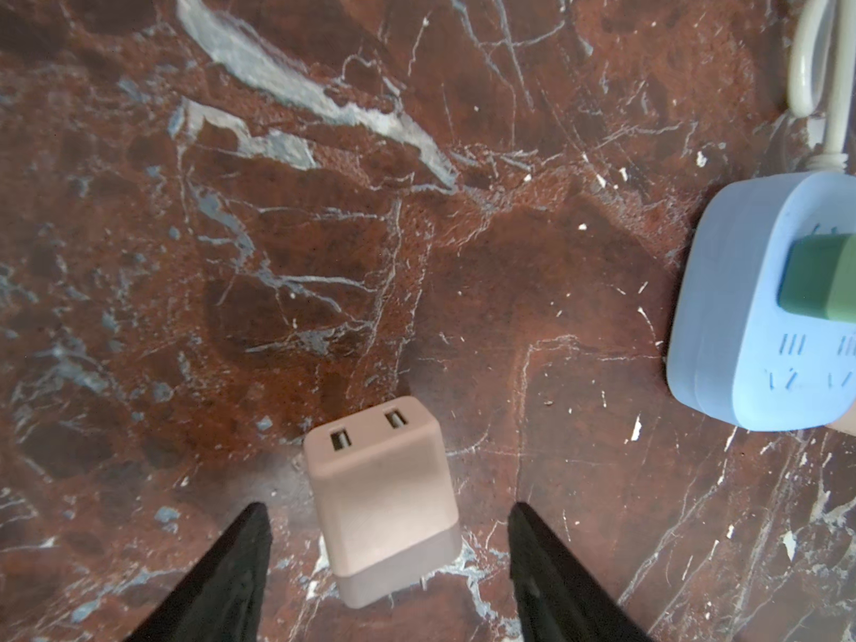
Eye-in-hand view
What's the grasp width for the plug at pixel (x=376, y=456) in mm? 40 millimeters
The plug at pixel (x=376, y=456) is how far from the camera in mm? 100 millimeters
